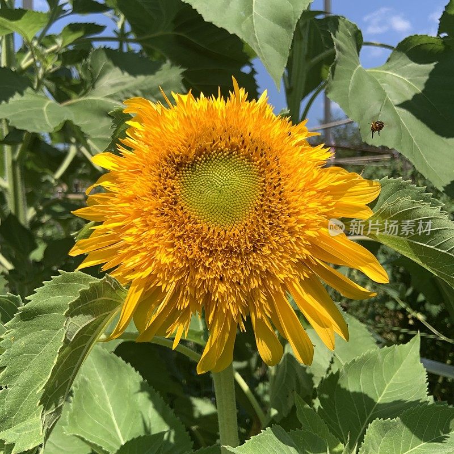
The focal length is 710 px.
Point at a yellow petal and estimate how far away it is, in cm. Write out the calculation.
Position in the image: (349, 255)
Opposite edges: (318, 239), (389, 279)
Size in the image = sqrt((389 - 318)^2 + (279 - 239)^2) = 81 px
Real size: about 4.3 cm
Distance from the camera = focal length * real size / size in the image = 710 * 4.3 / 81 = 37.7 cm
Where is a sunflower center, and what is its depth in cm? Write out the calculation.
Position in the image: (220, 188)
Opposite edges: (180, 182), (258, 193)
Size in the image = sqrt((258 - 180)^2 + (193 - 182)^2) = 79 px
Real size: about 4.3 cm
Distance from the camera = focal length * real size / size in the image = 710 * 4.3 / 79 = 38.6 cm
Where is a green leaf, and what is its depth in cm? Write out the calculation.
Position in the image: (80, 340)
Opposite edges: (43, 423), (109, 276)
Size in the image = sqrt((109 - 43)^2 + (423 - 276)^2) = 161 px
Real size: about 7.9 cm
Distance from the camera = focal length * real size / size in the image = 710 * 7.9 / 161 = 34.8 cm
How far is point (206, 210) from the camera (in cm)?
37.9
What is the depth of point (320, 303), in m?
0.378
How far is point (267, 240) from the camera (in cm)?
36.6
